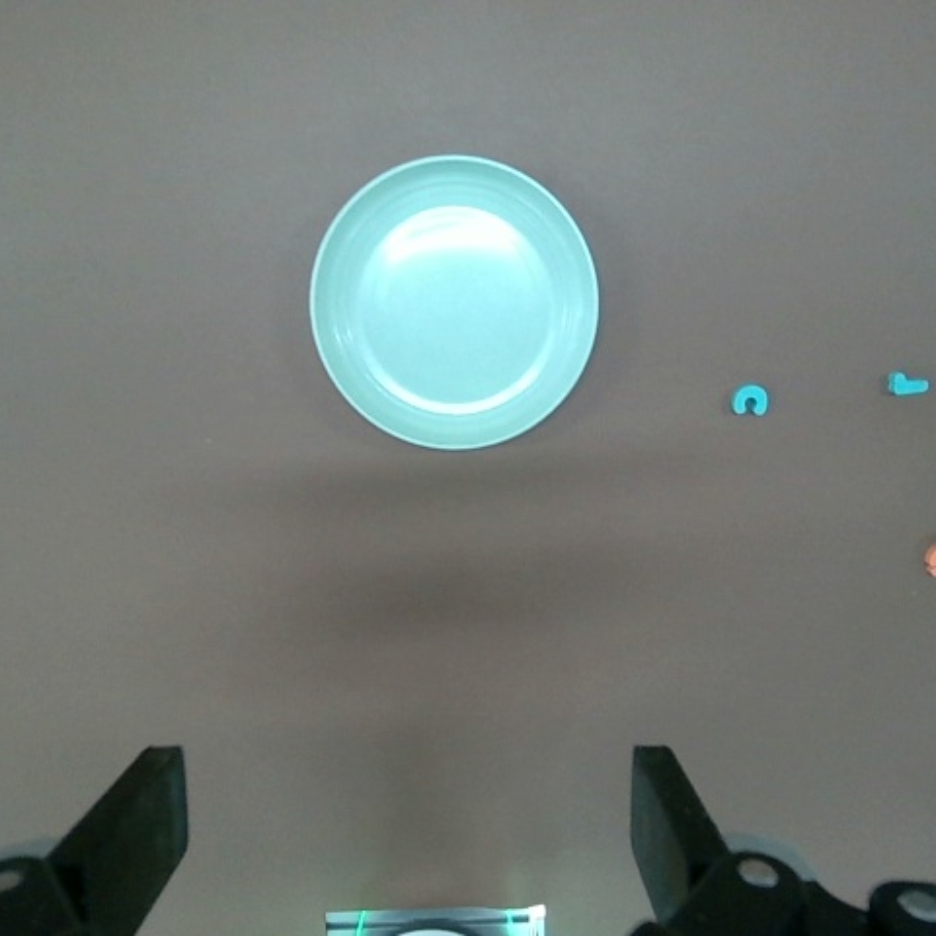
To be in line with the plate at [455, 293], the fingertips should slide 0.7 centimeters right.
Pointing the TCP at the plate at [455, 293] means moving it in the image up.
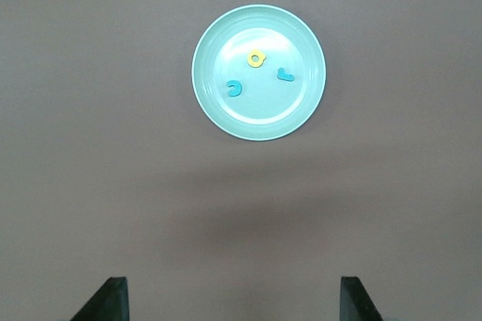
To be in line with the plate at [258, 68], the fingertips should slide 1.0 centimeters right.
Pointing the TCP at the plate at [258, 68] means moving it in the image up.
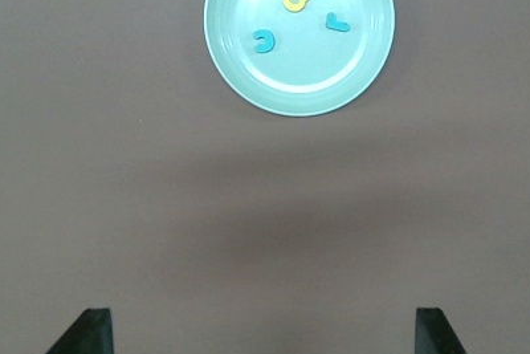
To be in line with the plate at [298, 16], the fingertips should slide 1.0 centimeters right.
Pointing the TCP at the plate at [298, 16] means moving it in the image up.
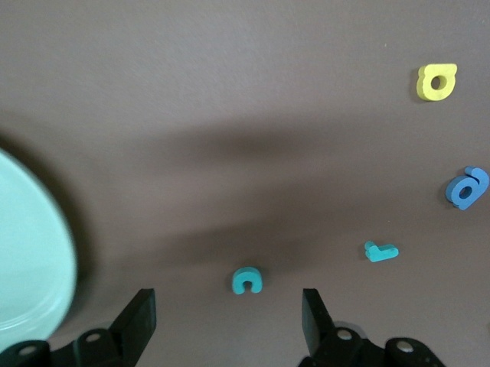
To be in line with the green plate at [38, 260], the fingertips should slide 15.0 centimeters left.
